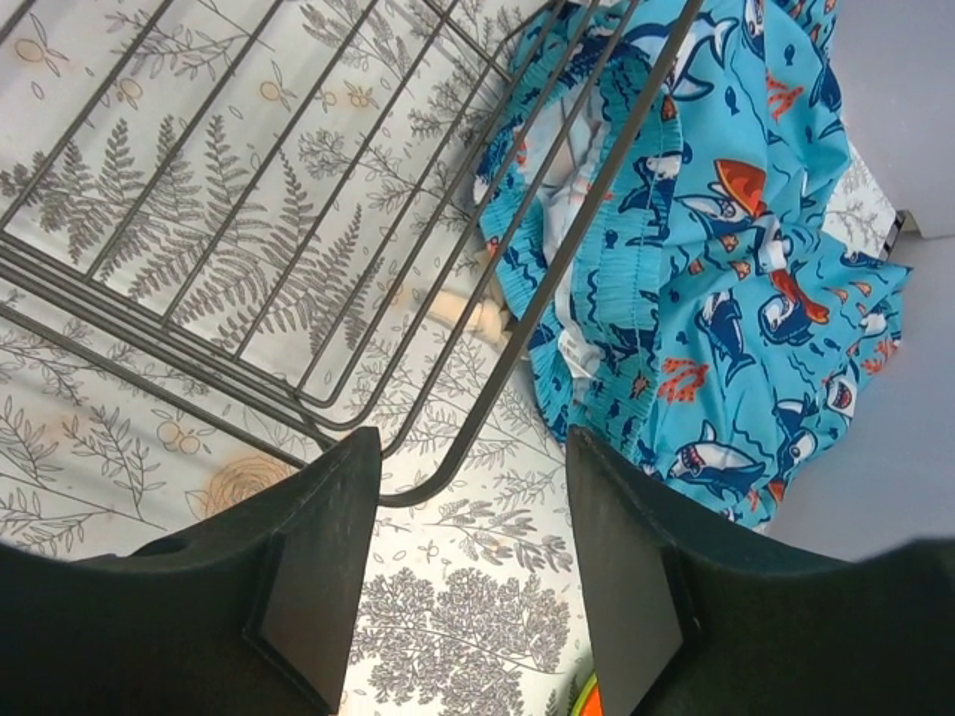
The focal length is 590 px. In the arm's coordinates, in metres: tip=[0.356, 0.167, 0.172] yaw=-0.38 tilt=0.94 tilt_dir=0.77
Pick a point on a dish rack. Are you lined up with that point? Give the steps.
Dish rack: pixel (84, 287)
Spot straight below the gripper: (318, 392)
Gap right in the image ≈ -0.096 m
Gap up in the image ≈ 0.046 m
Image right, in the arm's axes = (cos(yaw), sin(yaw)) = (cos(-0.38), sin(-0.38)) = (0.929, -0.371)
Image up, in the arm's axes = (-sin(yaw), cos(yaw)) = (0.371, 0.929)
Move = gap right · image right + gap up · image up = -0.096 · (0.929, -0.371) + 0.046 · (0.371, 0.929) = (-0.072, 0.078) m
New position = tip + move = (0.356, 0.167) + (-0.072, 0.078) = (0.284, 0.245) m
Distance to move = √((-0.072)² + 0.078²) = 0.106 m
Lined up (within 0.02 m)? 0.106 ≥ 0.02, so no
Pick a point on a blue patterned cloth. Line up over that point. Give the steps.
Blue patterned cloth: pixel (711, 334)
Spot straight below the gripper: (318, 392)
Gap right in the image ≈ 0.241 m
Gap up in the image ≈ 0.030 m
Image right, in the arm's axes = (cos(yaw), sin(yaw)) = (cos(-0.38), sin(-0.38)) = (0.929, -0.371)
Image up, in the arm's axes = (-sin(yaw), cos(yaw)) = (0.371, 0.929)
Move = gap right · image right + gap up · image up = 0.241 · (0.929, -0.371) + 0.030 · (0.371, 0.929) = (0.235, -0.062) m
New position = tip + move = (0.356, 0.167) + (0.235, -0.062) = (0.591, 0.105) m
Distance to move = √(0.235² + (-0.062)²) = 0.243 m
Lined up before the move (within 0.02 m)? 0.243 ≥ 0.02, so no
